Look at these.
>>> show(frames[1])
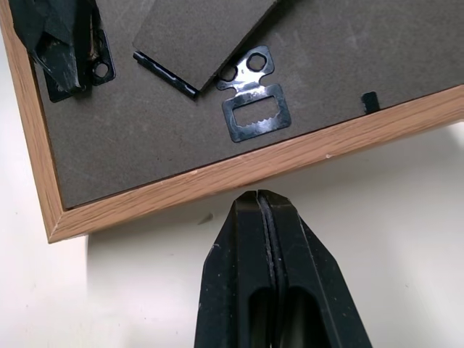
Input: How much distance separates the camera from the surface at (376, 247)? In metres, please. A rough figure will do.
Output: Looks like 0.12 meters.
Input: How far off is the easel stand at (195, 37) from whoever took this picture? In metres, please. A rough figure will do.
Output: About 0.11 meters.
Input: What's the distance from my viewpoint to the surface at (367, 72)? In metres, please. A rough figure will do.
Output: Close to 0.10 meters.
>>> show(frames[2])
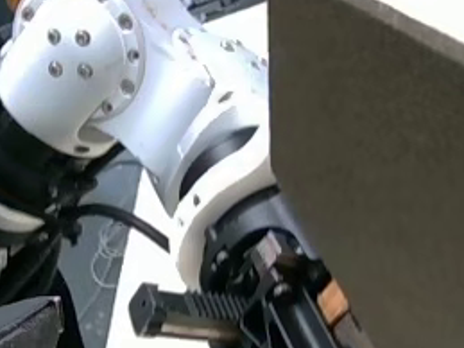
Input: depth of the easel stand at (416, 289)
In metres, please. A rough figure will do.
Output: The camera is 0.12 meters from the easel stand at (416, 289).
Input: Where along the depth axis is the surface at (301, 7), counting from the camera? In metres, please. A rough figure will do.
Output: Roughly 0.11 meters from the viewpoint.
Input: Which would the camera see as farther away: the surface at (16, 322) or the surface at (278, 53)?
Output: Farther: the surface at (278, 53)
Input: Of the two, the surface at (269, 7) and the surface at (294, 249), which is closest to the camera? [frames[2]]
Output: The surface at (269, 7) is the nearer one.
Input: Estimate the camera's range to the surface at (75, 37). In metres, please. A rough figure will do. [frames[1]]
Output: That's 0.10 meters.
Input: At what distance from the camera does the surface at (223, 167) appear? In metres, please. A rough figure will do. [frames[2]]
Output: Its depth is about 0.22 meters.
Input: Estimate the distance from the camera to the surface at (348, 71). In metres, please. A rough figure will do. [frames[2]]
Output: 0.11 meters from the camera.
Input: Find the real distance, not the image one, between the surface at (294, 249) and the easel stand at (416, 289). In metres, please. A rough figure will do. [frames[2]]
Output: I get 0.08 meters.
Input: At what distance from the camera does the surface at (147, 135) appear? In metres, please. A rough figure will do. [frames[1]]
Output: 0.11 meters.
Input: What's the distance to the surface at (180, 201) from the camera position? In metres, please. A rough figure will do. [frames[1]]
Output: The camera is 0.10 meters from the surface at (180, 201).
